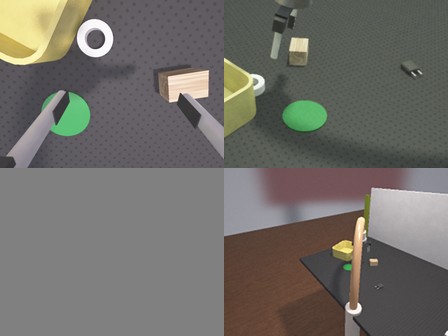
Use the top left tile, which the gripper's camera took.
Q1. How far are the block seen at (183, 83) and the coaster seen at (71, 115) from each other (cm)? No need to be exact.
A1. 20 centimeters

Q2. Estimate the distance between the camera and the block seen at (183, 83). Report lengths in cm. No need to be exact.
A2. 20 centimeters

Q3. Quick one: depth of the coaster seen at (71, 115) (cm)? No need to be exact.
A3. 25 centimeters

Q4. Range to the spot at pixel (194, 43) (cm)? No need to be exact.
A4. 23 centimeters

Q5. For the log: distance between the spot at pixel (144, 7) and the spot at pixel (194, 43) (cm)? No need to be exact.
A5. 11 centimeters

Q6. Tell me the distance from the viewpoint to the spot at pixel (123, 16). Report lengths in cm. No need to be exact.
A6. 21 centimeters

